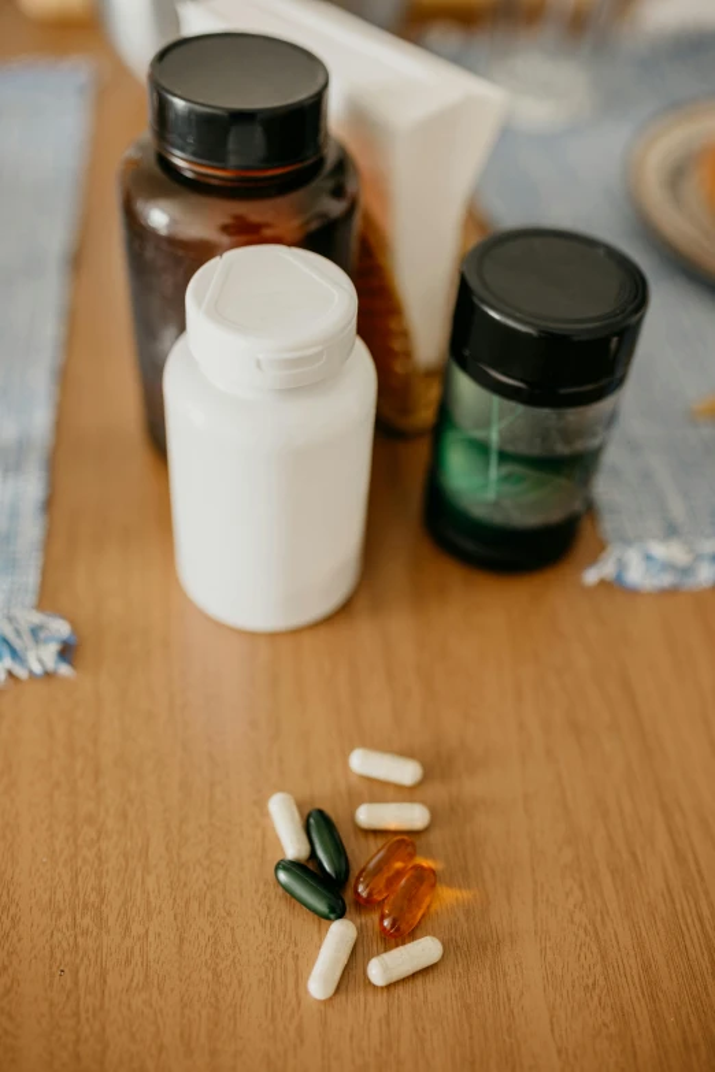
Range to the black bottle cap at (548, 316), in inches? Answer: 18.6in
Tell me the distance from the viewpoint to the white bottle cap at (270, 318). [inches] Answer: 17.6in
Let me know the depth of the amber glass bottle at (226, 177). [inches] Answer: 18.7in
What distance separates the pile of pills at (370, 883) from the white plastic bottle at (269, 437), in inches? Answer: 5.4in
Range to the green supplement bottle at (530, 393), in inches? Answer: 19.0in
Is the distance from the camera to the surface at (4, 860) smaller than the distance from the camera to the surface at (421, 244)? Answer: yep
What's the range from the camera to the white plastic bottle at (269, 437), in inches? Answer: 17.9in
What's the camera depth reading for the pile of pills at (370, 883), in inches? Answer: 17.7in
